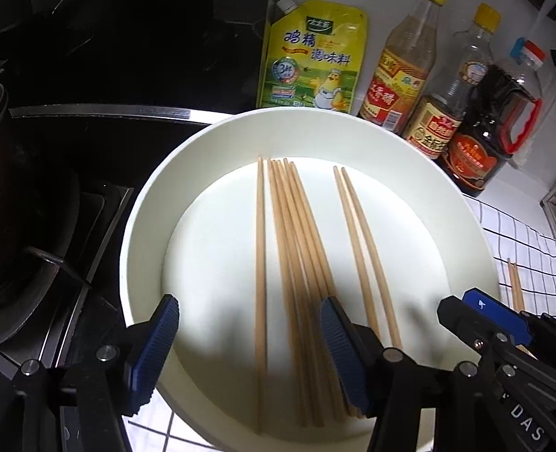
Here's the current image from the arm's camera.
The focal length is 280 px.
I'd like the distance from the camera to the spot at (439,205). Answer: about 24.8 centimetres
Which is the far one, the wide white plate at pixel (142,234) or the single chopstick at pixel (260,288)? Answer: the single chopstick
distance from camera to the spot at (97,85)? Answer: about 30.2 centimetres
Work out how far the spot at (310,295) is from the camera's viewpoint. Answer: about 20.7 centimetres
If you measured straight from the single chopstick at pixel (260,288) to the wide white plate at pixel (142,234) with a ruler, what would you get? Answer: about 9.3 centimetres
Depth estimate for the spot at (229,172), please. Answer: about 25.9 centimetres
Along the viewing direction, how far away is the spot at (265,39)? Answer: about 25.9 centimetres
What distance separates the spot at (190,190) from the camera? Answer: about 22.5 centimetres
